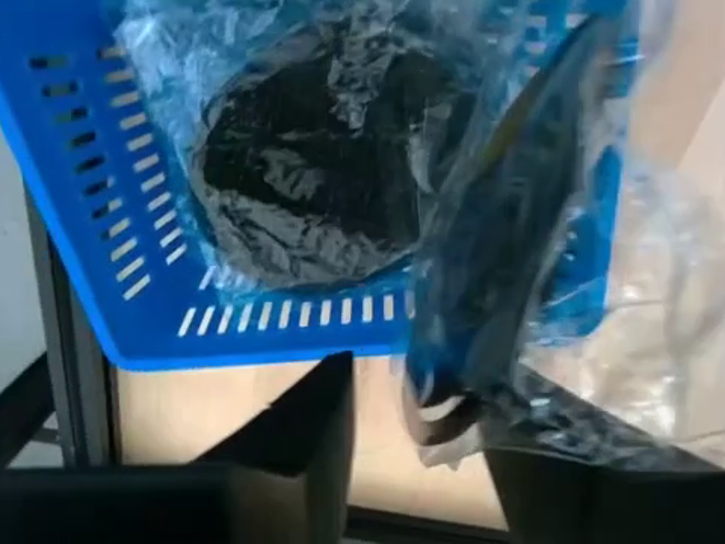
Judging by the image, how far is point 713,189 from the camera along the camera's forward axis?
0.601ft

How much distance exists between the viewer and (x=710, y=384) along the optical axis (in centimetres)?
23.7

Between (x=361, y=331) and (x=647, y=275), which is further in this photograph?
(x=647, y=275)

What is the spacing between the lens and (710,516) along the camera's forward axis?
41 mm

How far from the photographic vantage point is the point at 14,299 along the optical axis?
0.859 metres

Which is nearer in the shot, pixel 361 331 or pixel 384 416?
pixel 361 331

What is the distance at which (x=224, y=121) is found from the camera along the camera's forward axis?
0.469ft

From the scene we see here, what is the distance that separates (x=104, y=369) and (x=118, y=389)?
1.6 centimetres

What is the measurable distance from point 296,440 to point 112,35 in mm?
145

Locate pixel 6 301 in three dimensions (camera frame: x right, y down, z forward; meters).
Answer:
(-0.631, 0.053, 0.861)

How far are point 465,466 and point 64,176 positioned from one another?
0.762 ft

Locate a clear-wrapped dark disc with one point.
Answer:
(512,257)

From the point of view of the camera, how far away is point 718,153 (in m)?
0.176

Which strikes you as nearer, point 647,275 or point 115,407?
point 647,275

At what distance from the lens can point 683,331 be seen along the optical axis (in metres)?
0.220

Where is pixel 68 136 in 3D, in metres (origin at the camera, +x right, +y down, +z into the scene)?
(-0.083, -0.038, 0.138)

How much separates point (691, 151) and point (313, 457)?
0.595 ft

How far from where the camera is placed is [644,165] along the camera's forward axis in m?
0.177
